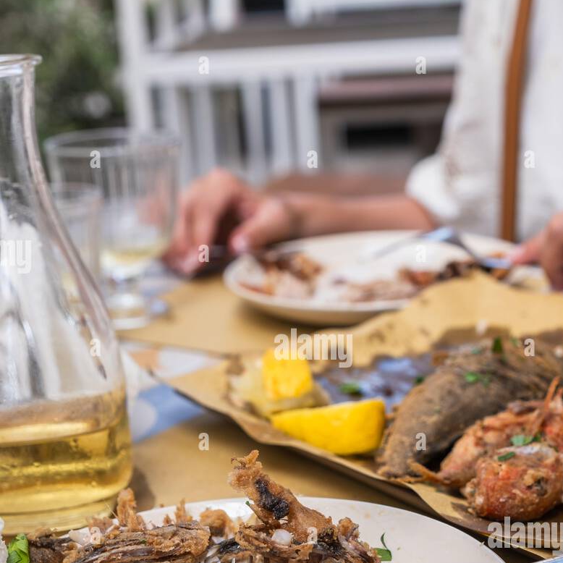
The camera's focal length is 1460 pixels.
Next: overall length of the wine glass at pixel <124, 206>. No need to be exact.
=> It's 6 inches long.
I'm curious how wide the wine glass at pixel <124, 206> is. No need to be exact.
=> It's about 4 inches across.
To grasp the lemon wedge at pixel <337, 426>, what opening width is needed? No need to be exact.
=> 1 inch
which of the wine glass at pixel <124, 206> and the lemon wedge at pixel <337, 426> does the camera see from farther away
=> The wine glass is further away.
